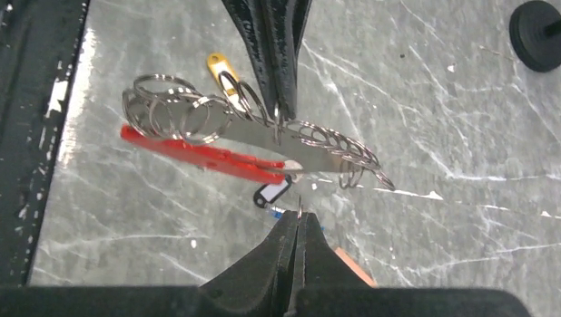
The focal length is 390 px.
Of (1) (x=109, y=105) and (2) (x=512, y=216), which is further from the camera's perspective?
(2) (x=512, y=216)

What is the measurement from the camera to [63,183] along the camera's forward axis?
380mm

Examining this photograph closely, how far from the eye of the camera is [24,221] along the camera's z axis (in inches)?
14.41

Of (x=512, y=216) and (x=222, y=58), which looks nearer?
(x=222, y=58)

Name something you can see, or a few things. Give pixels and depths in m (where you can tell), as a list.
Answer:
- tan block [356,268]
- black-tagged key [271,193]: 0.428 m

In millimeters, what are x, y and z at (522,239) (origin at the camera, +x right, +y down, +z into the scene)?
(337, 113, 517)

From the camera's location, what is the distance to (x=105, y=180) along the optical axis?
389 millimetres

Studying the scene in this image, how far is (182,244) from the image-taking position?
0.40m

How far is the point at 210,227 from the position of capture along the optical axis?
409 mm

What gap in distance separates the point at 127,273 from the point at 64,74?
7.83 inches

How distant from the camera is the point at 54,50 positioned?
39.3 centimetres

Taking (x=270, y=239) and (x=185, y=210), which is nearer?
(x=270, y=239)

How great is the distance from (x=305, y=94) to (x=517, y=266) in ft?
1.23

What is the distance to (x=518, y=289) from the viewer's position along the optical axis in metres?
0.50

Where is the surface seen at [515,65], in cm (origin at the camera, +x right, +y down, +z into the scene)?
(34.7, -13.8, 55.6)

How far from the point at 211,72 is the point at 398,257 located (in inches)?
11.94

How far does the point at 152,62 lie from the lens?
1.368ft

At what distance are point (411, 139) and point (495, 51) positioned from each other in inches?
8.00
